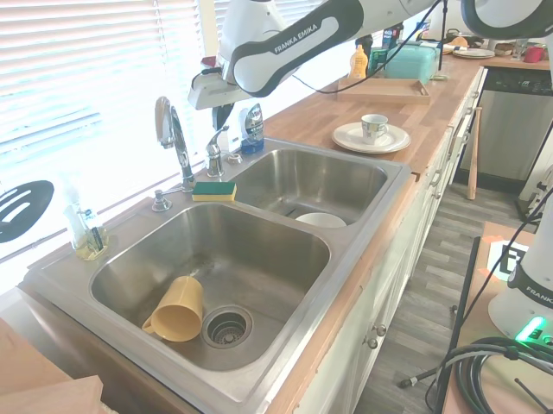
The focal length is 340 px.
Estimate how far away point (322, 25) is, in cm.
53.2
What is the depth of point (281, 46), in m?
0.57
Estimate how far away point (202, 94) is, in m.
0.74
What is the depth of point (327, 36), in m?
0.54
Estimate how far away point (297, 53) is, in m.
0.57
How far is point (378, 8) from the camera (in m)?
0.52
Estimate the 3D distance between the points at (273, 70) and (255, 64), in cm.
3.3
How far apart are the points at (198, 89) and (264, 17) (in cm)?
19.9
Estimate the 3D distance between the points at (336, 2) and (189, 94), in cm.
37.7
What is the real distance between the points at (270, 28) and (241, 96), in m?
0.20
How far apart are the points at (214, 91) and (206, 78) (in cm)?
3.9
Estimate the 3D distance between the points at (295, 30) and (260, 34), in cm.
14.7
